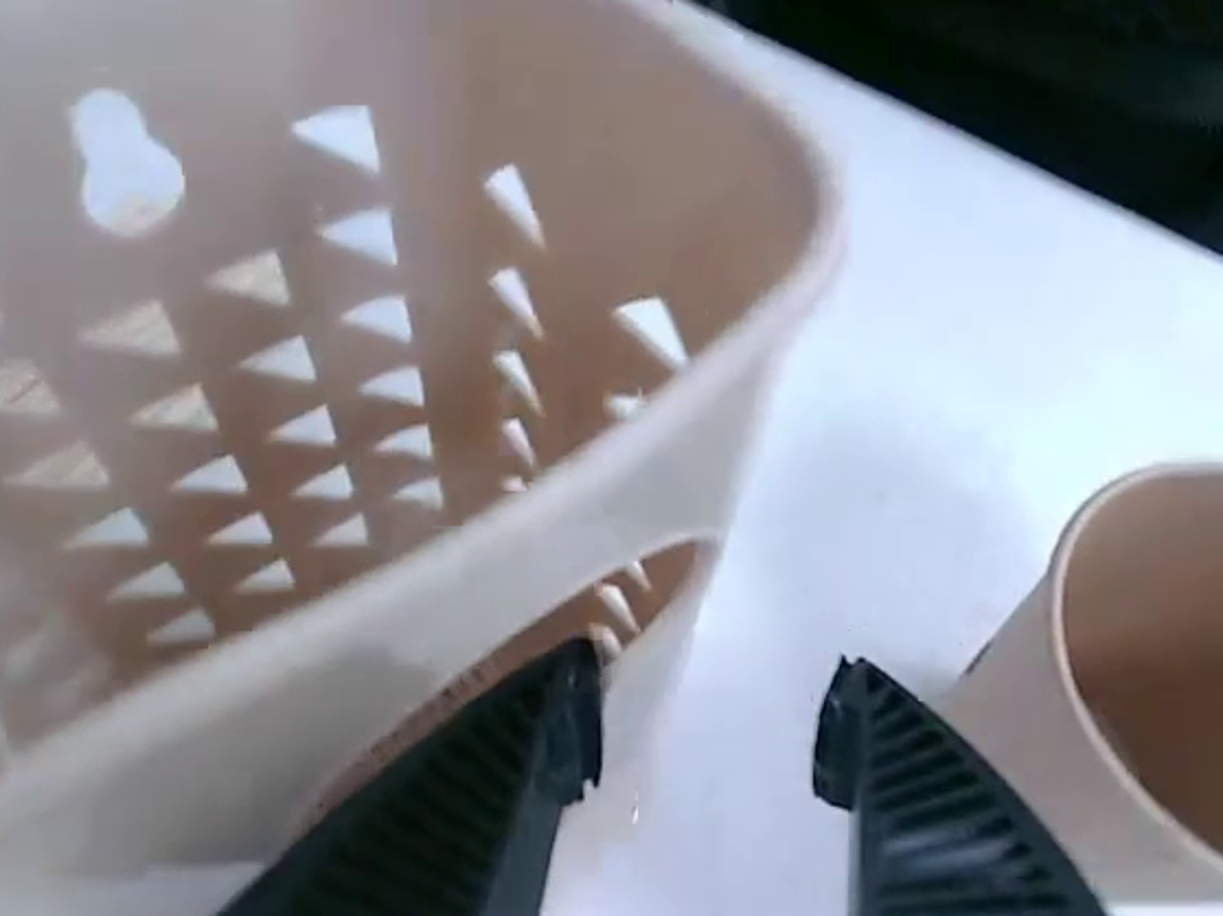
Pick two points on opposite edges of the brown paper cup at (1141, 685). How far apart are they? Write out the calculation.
True span: about 6.8 cm
Edges: (1141, 474), (1141, 899)
Span in pixels = 899 - 474 = 425 px
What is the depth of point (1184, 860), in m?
0.139
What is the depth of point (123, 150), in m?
0.266
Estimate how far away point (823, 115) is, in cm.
30.4
